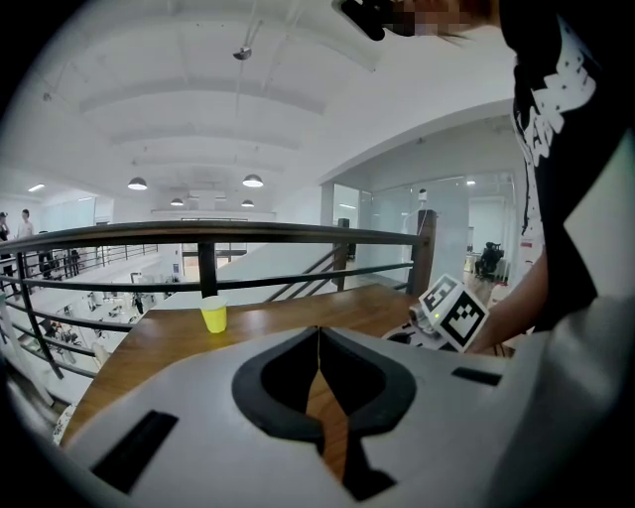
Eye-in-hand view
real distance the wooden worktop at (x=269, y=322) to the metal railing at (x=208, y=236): 0.4 m
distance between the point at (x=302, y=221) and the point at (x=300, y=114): 2.7 m
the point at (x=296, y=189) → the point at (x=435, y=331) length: 4.5 m
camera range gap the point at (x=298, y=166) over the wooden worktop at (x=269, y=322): 3.4 m
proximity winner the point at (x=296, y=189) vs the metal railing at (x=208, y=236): the metal railing at (x=208, y=236)
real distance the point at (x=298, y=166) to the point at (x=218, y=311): 4.3 m
